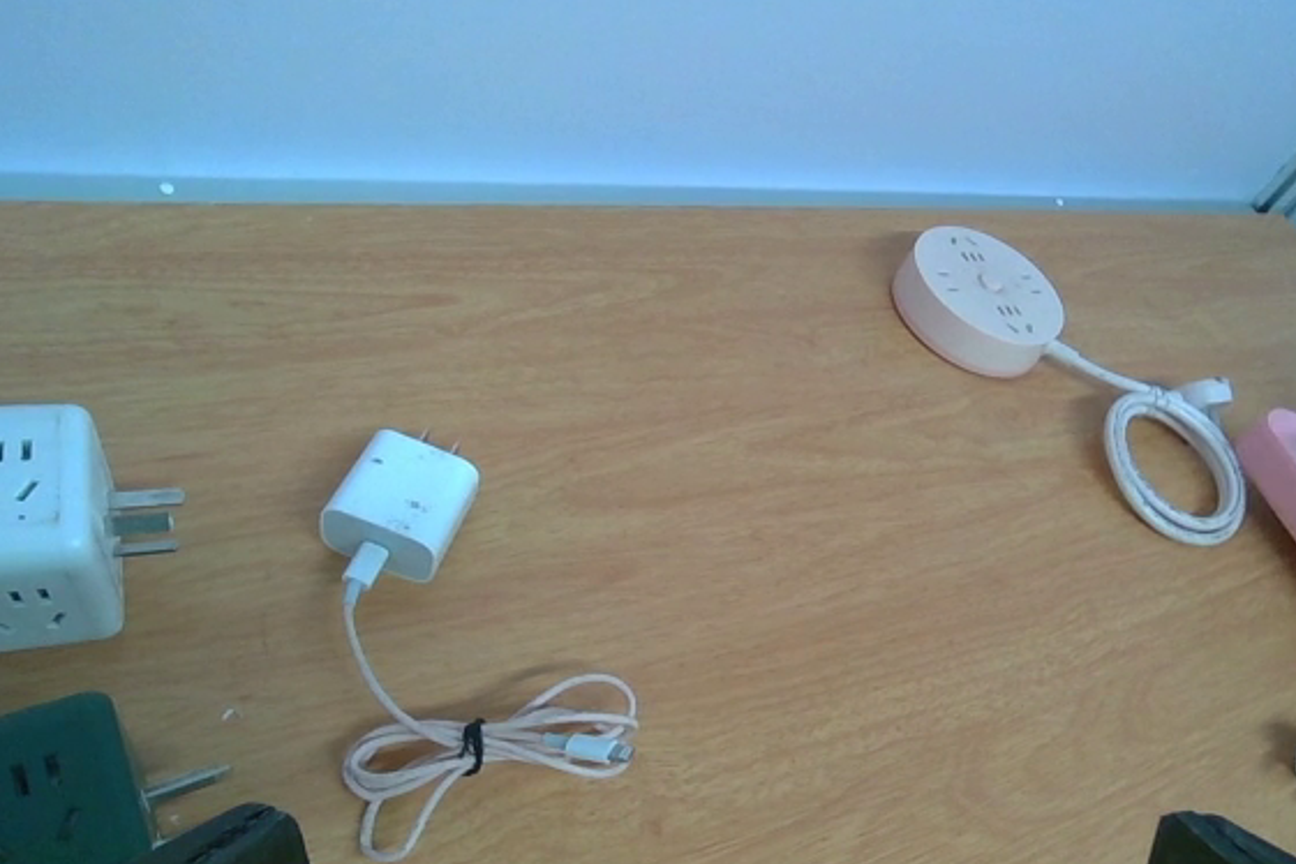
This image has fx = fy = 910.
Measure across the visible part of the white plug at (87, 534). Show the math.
Actual span ~ 6.8 cm
Opposite edges: (87, 414), (87, 638)
Apparent span = 638 - 414 = 224 px
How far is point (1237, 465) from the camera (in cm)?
52.9
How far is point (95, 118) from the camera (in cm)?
39.3
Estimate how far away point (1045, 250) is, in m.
0.641
